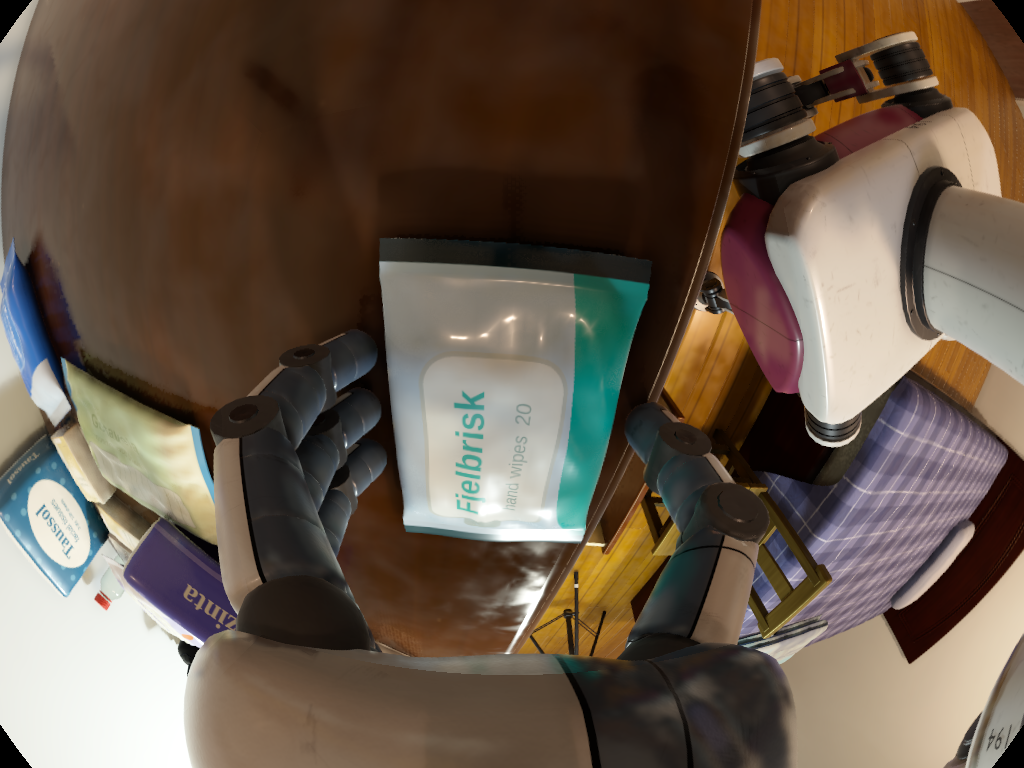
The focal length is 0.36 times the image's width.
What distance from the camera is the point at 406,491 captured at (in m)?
0.14

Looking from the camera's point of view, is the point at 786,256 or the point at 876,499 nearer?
the point at 786,256

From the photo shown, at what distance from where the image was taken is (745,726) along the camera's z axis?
0.02 meters

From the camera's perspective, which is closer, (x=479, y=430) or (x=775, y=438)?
(x=479, y=430)

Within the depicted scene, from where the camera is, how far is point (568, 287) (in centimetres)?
11.0

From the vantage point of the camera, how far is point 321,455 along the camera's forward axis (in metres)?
0.10

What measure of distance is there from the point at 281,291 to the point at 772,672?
0.17m

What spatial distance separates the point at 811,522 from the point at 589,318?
927mm

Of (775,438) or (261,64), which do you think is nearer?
(261,64)

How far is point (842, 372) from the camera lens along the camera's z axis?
0.25 meters

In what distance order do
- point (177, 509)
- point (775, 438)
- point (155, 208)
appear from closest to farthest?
point (155, 208)
point (177, 509)
point (775, 438)

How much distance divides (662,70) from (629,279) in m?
0.07

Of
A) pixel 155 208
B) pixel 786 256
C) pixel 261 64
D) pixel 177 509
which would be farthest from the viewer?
pixel 786 256

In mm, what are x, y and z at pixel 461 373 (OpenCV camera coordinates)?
(-15, -3, 110)

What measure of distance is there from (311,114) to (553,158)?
85 millimetres

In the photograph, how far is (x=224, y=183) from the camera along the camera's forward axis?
0.10 meters

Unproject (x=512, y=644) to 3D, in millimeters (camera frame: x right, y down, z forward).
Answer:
(0, 210, 247)

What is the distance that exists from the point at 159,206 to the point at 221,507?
0.514ft

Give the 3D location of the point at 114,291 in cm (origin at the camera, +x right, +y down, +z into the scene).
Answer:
(-21.6, -5.0, 11.3)

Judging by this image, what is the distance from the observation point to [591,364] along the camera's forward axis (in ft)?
0.36

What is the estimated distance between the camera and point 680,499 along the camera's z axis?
0.10 meters

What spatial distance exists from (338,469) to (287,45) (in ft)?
0.52

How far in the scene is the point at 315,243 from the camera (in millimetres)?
112
